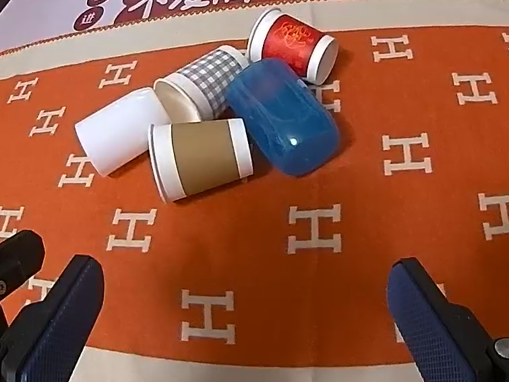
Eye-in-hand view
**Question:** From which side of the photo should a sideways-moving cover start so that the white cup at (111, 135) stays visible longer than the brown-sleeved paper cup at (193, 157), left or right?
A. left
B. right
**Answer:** B

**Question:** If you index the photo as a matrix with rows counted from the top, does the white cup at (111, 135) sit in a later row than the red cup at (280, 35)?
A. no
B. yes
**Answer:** B

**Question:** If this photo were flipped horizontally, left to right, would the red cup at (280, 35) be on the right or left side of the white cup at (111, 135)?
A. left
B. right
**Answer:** A

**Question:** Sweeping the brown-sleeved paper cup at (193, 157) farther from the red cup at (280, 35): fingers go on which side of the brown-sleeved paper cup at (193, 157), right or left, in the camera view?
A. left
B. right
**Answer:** B

